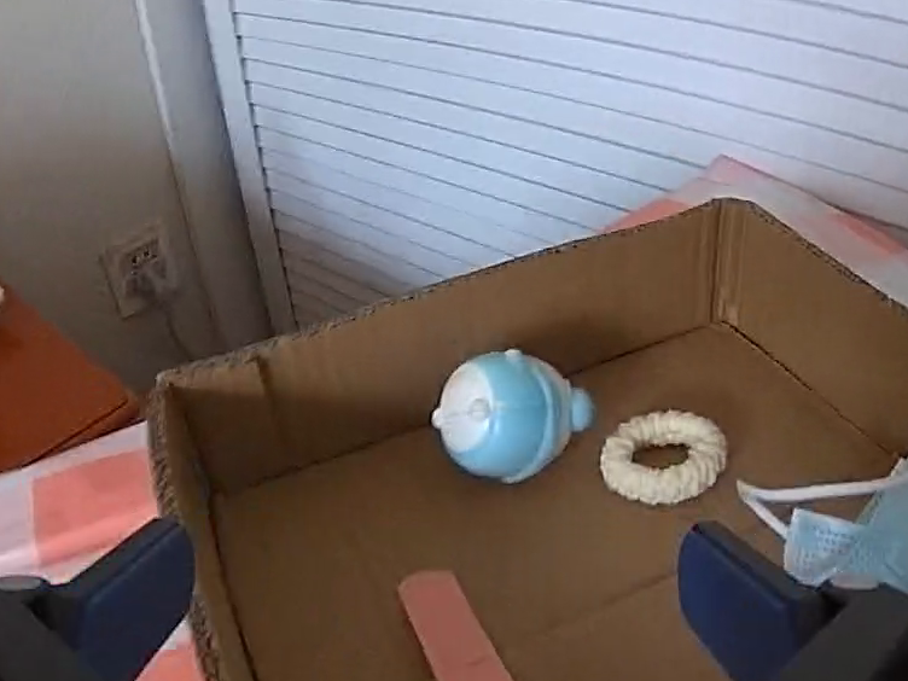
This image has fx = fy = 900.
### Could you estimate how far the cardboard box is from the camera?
12.4 in.

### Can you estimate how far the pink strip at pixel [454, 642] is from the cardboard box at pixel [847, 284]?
7.6 in.

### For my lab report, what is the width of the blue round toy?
1.9 in.

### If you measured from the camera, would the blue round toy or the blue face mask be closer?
The blue face mask.

